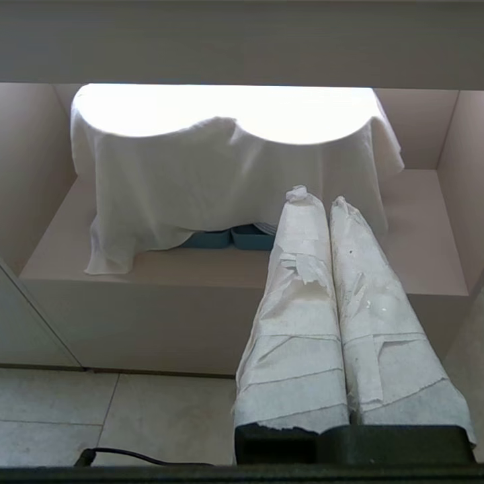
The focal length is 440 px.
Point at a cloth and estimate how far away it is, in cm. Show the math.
Pixel: (193, 153)
Edges: (92, 180), (398, 145)
Apparent span = √((398 - 92)² + (180 - 145)²) = 308 px
Physical span ≈ 51.9 cm
Depth = focal length × physical span / apparent span = 440 × 51.9 / 308 = 74.1 cm
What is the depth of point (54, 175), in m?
0.893
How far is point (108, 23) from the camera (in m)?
0.427
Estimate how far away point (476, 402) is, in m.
1.044
